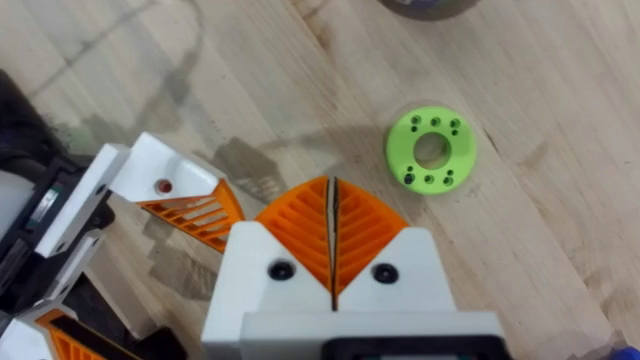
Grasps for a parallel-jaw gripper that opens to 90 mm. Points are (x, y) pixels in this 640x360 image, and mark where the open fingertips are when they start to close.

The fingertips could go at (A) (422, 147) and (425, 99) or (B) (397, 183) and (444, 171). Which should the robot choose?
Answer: A

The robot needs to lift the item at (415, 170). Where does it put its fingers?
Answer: [[415, 200], [426, 153]]

